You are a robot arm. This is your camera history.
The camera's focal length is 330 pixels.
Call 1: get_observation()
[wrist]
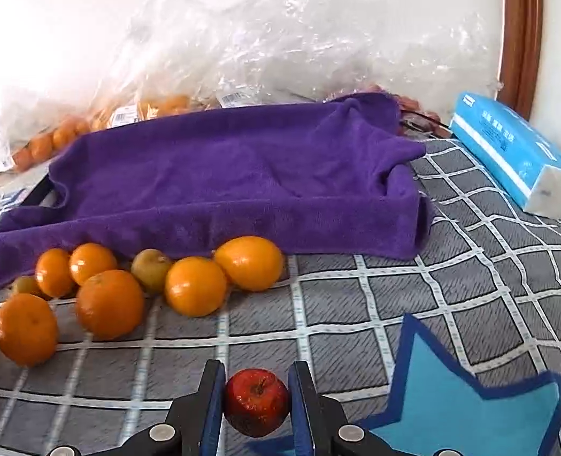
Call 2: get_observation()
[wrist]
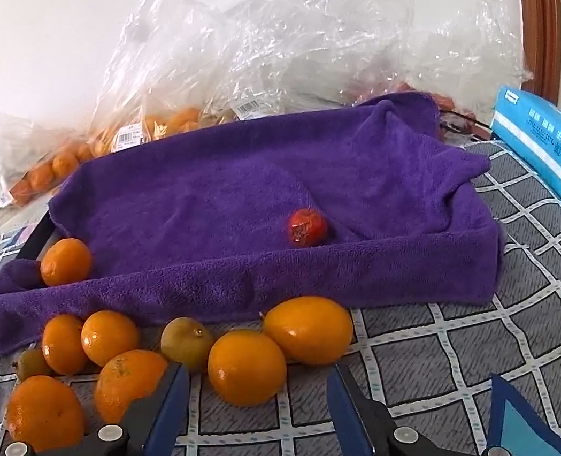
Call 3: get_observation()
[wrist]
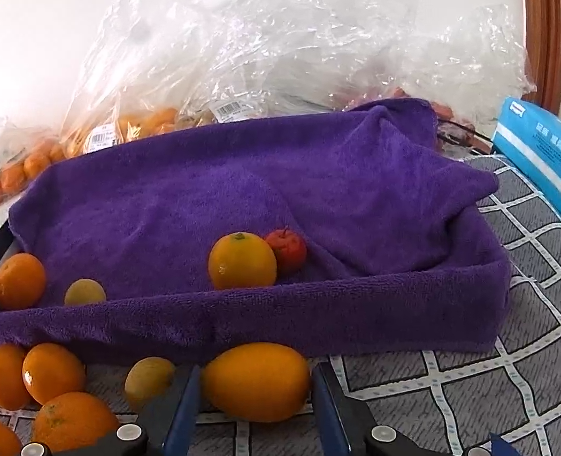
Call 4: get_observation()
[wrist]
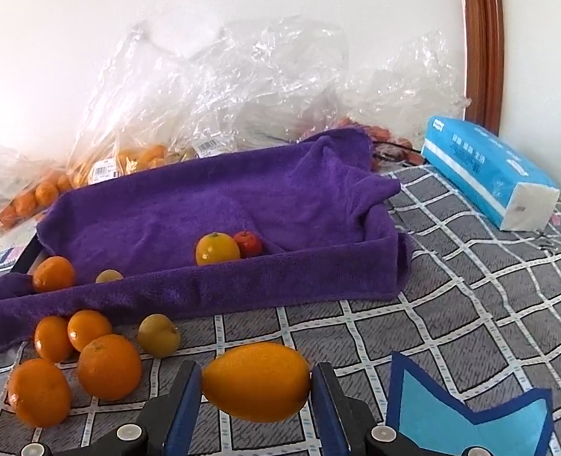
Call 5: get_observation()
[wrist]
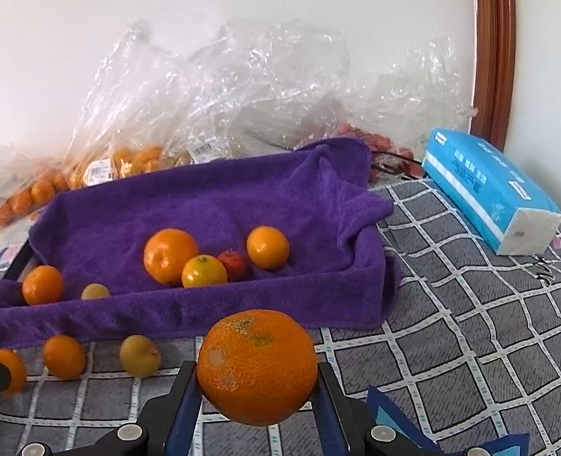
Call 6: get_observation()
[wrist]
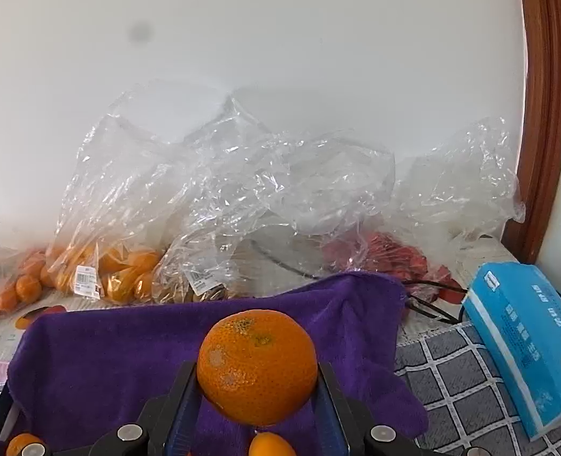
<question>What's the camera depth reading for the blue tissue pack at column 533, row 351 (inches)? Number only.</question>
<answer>7.2</answer>
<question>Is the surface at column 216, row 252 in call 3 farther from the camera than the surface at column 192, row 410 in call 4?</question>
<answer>yes</answer>
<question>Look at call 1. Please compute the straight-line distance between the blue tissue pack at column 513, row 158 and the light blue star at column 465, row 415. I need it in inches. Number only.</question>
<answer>9.5</answer>
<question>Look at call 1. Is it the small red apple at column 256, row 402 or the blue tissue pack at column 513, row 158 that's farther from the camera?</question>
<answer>blue tissue pack</answer>
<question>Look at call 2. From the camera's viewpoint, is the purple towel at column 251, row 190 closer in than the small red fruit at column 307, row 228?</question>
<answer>no</answer>
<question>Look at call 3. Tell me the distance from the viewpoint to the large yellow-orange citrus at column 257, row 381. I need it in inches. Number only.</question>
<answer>4.0</answer>
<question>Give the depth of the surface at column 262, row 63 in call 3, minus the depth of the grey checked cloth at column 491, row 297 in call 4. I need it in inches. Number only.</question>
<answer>3.9</answer>
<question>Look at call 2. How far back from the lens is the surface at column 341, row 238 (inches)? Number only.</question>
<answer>7.8</answer>
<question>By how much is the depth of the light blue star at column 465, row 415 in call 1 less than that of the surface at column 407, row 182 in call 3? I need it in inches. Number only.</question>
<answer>4.0</answer>
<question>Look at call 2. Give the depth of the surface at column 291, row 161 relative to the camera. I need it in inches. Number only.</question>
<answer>11.6</answer>
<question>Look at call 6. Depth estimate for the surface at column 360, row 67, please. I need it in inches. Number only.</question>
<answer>14.3</answer>
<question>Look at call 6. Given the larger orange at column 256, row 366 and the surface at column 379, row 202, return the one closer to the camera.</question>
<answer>larger orange at column 256, row 366</answer>
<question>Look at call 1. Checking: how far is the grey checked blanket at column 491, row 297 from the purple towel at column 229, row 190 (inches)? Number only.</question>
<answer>8.2</answer>
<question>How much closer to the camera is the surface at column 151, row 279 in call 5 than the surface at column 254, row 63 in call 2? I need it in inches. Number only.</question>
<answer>3.1</answer>
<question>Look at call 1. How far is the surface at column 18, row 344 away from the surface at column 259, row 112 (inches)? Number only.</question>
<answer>12.5</answer>
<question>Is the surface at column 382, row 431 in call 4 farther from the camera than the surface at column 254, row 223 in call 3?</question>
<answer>no</answer>
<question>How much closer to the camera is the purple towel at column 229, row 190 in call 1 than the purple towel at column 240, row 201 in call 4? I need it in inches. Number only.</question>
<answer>2.6</answer>
